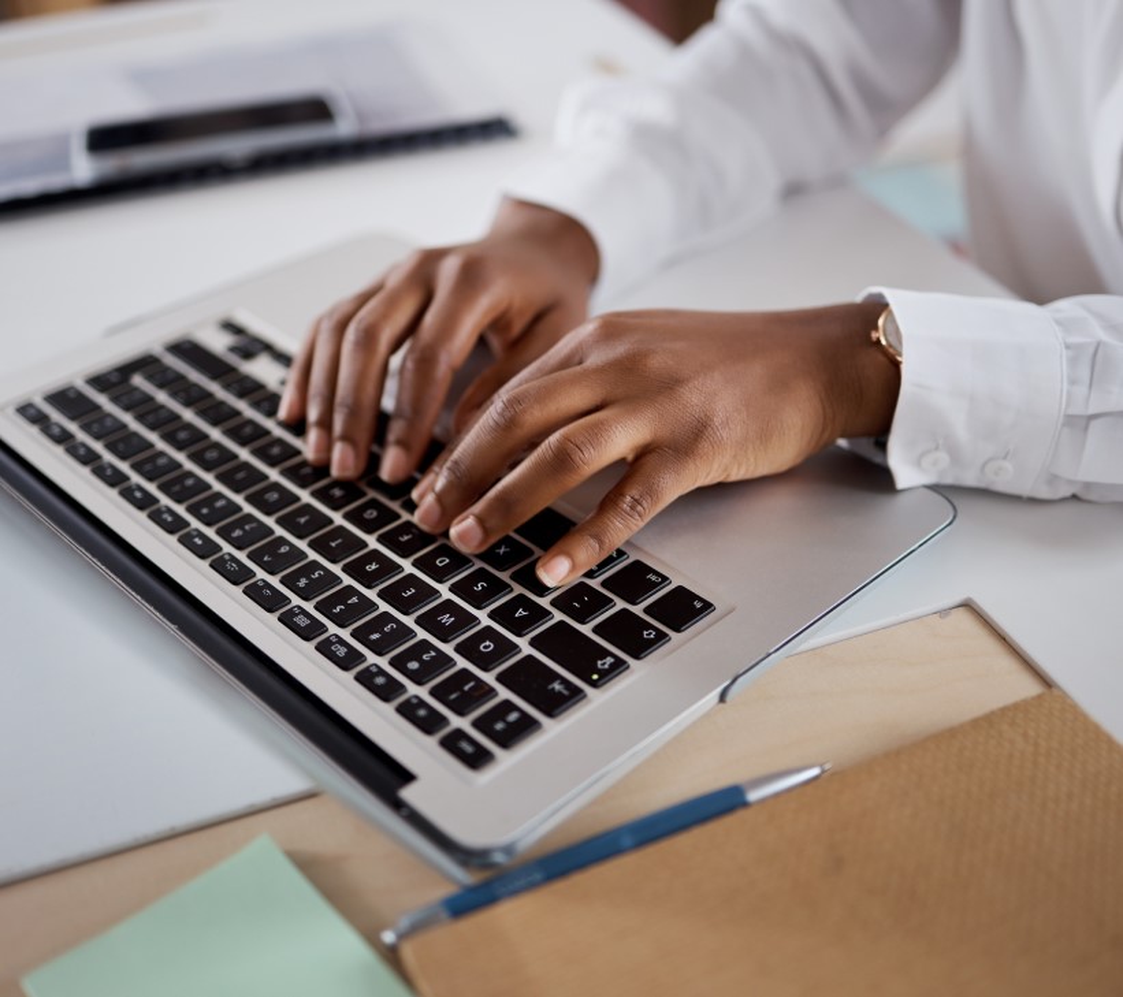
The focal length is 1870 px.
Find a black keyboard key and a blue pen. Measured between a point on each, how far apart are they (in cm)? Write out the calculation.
Black keyboard key: at (579, 654), depth ≈ 59.2 cm
Blue pen: at (599, 849), depth ≈ 54.6 cm
Difference across the image ≈ 5.4 cm
Depth difference = 59.2 - 54.6 = 4.6 cm
Total distance = sqrt(difference across the image^2 + depth difference^2) = sqrt(5.4^2 + 4.6^2) = 7.1 cm
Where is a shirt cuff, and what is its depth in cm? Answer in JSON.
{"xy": [974, 391], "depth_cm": 67.9}
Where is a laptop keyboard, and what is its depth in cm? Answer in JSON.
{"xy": [361, 554], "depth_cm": 63.9}
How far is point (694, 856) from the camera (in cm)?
53.8
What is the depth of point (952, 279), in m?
0.818
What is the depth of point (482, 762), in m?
0.556
